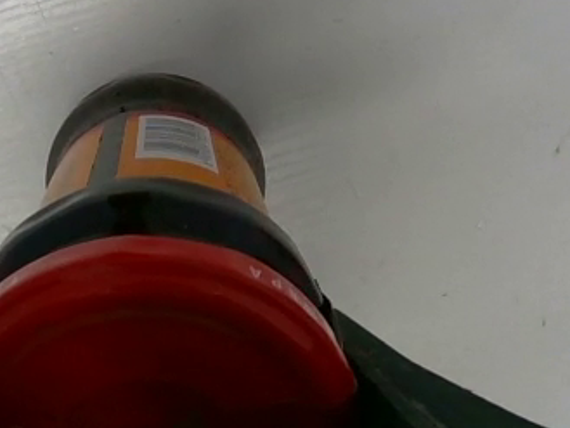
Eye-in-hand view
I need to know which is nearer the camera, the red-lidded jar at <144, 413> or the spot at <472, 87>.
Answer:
the red-lidded jar at <144, 413>
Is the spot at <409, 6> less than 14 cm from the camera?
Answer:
no
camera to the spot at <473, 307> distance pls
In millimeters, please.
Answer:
266 mm
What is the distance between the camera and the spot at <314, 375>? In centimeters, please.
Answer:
10.0 cm
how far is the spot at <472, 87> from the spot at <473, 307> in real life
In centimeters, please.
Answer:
8.4 cm
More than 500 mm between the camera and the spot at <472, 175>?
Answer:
no
